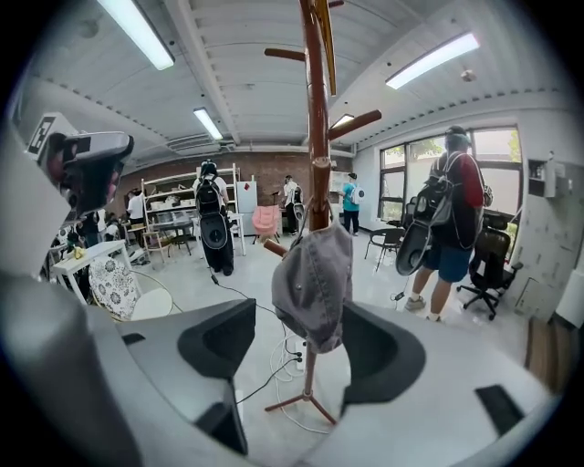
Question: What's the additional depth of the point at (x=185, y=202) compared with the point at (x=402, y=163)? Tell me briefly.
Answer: About 0.44m.

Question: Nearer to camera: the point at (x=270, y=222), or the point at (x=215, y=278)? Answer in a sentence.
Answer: Pretty sure it's the point at (x=215, y=278).

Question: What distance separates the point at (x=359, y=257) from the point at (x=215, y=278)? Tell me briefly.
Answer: Around 2.38m.

